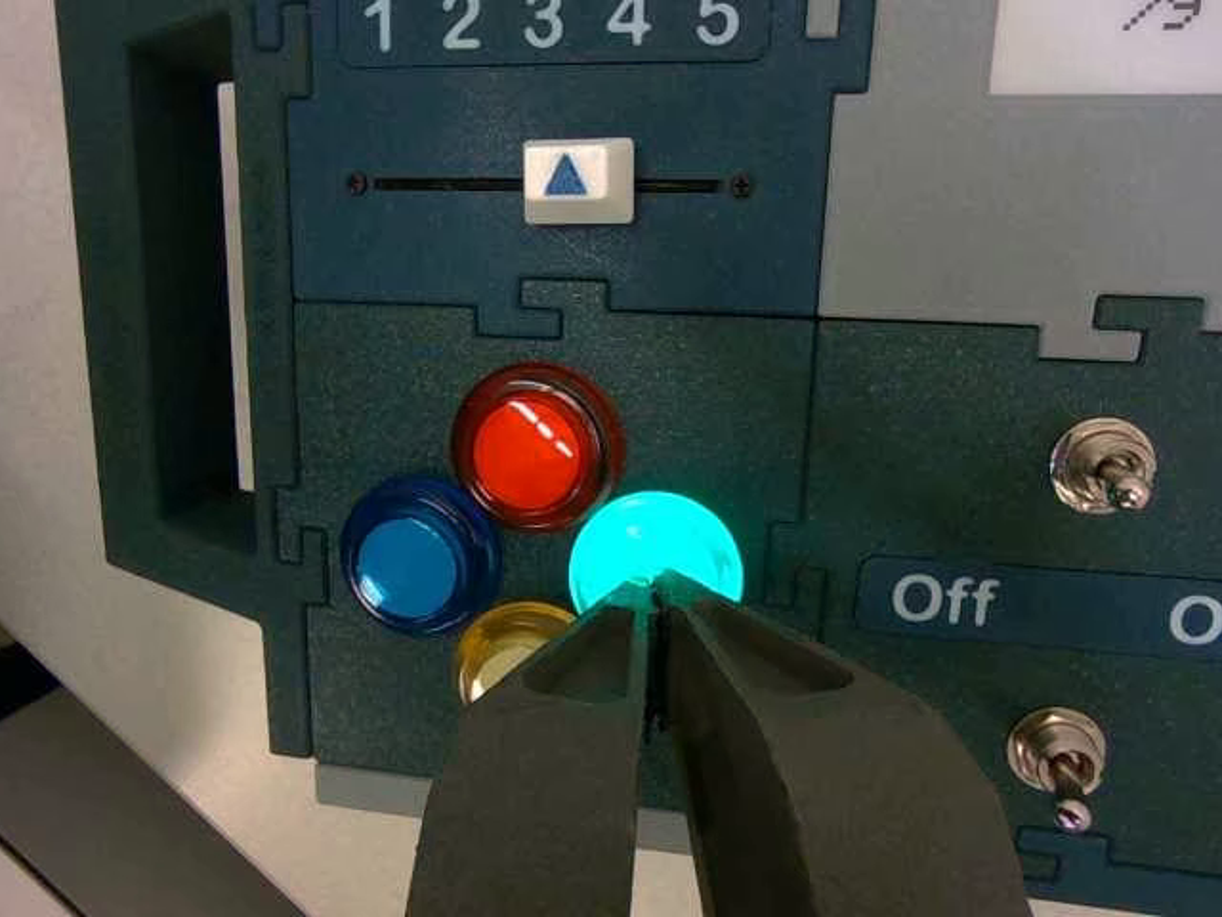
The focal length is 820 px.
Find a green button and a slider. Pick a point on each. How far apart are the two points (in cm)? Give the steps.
Green button: pixel (653, 541), depth: about 15.2 cm
Slider: pixel (579, 182), depth: about 13.5 cm
Offset in the image plane: about 6.3 cm
Depth offset = 15.2 - 13.5 = 1.7 cm
Total distance = sqrt(offset in the image plane^2 + depth offset^2) = sqrt(6.3^2 + 1.7^2) = 6.5 cm
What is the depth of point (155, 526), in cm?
17.5
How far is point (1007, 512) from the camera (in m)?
0.145
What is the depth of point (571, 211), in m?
0.140
